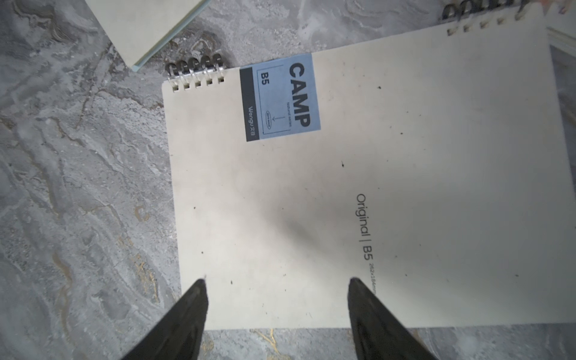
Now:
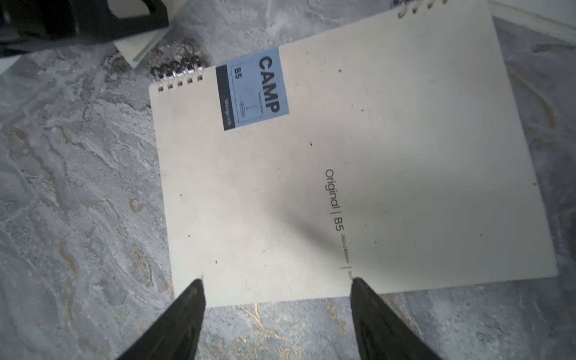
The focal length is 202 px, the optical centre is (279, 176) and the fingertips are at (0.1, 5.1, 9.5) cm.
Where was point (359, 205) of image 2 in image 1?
[391, 235]
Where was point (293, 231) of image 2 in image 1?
[317, 256]
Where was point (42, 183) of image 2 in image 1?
[33, 180]
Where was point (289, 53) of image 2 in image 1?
[324, 61]
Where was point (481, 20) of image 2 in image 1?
[536, 47]
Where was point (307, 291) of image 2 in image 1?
[329, 319]
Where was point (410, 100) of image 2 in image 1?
[453, 128]
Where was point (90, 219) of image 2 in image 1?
[89, 225]
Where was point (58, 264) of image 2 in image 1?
[52, 271]
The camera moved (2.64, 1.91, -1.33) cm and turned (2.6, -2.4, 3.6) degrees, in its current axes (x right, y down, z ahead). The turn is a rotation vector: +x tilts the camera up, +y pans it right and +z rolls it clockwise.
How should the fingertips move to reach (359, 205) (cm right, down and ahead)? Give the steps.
Same point in image 1: (391, 235)
Lens distortion: small
Corrected for the turn = (391, 235) rotated by (-2.6, 2.4, -3.6) degrees = (408, 239)
Parallax in x = 408 - 359 = 49 px
Pixels from centre = 408 - 279 = 129 px
Depth = (focal length * move right - pixels from centre * move ahead) / parallax = (202 * 2.64 - 129 * (-1.33)) / 49 = (533.28 - (-171.57)) / 49 = 704.85 / 49 = 14.4 cm
Right of the camera ~ 5.7 cm
Down from the camera ~ 1.9 cm
From the fingertips = (right, down, depth) - fingertips = (5.7, 1.9, 14.4) - (0.1, 5.1, 9.5) = (5.6, -3.2, 4.9) cm
If I closed now, would that point be between the fingertips? no
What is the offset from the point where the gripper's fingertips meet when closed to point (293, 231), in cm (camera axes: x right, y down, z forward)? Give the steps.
Same point in image 1: (317, 256)
Lens distortion: small
Corrected for the turn = (317, 256) rotated by (-2.6, 2.4, -3.6) degrees = (332, 265)
Parallax in x = 332 - 293 = 39 px
Pixels from centre = 332 - 279 = 53 px
Depth = (focal length * move right - pixels from centre * move ahead) / parallax = (202 * 2.64 - 53 * (-1.33)) / 39 = (533.28 - (-70.49)) / 39 = 603.77 / 39 = 15.5 cm
Right of the camera ~ 1.1 cm
Down from the camera ~ 3.9 cm
From the fingertips = (right, down, depth) - fingertips = (1.1, 3.9, 15.5) - (0.1, 5.1, 9.5) = (1.0, -1.2, 6.0) cm
If I closed now, would that point be between the fingertips? no
